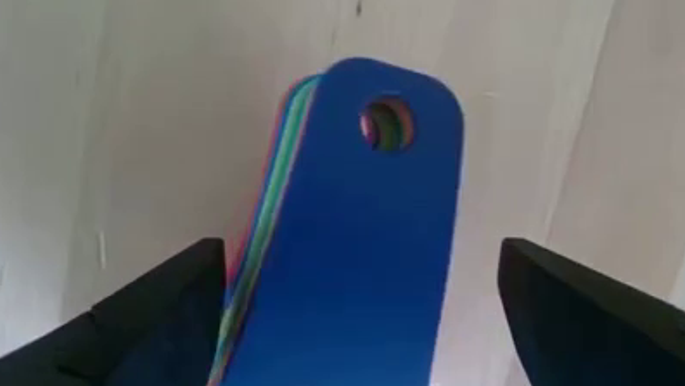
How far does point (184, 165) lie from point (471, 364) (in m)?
0.105

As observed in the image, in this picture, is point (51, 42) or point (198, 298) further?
point (51, 42)

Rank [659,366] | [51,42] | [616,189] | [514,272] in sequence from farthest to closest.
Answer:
1. [616,189]
2. [51,42]
3. [514,272]
4. [659,366]

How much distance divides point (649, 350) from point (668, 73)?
0.128m

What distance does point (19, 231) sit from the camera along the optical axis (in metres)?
0.146

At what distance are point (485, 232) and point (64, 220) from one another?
0.390 ft

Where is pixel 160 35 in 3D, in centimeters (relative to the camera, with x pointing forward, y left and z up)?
(14.3, 4.8, 4.1)

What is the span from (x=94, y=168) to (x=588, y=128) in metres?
0.141

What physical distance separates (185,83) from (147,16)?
0.020 metres

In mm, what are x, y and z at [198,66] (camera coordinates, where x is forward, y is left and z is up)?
(146, 39, 34)

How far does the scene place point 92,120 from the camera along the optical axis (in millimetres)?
144

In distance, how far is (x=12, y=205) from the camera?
145 mm

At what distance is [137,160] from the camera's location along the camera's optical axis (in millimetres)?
148

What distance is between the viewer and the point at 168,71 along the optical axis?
145 millimetres

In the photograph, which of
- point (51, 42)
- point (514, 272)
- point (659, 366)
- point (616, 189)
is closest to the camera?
point (659, 366)

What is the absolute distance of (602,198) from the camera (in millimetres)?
172

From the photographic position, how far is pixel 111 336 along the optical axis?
2.55 inches

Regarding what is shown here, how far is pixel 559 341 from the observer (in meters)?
0.087

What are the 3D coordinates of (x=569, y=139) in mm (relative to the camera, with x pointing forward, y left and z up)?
(166, -66, 16)

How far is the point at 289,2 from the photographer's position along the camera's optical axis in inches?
5.75

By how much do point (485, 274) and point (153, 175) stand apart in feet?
0.330

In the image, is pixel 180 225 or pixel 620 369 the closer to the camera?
pixel 620 369

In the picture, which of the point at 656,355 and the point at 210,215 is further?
the point at 210,215
